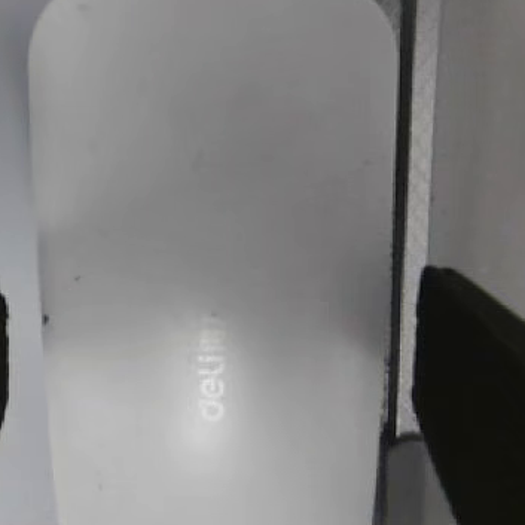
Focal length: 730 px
The along-axis distance from the fingertips to the eraser works out to 0.6 inches.
In the tool frame, the up-or-down offset from the tool line to the eraser is 0.3 inches up.
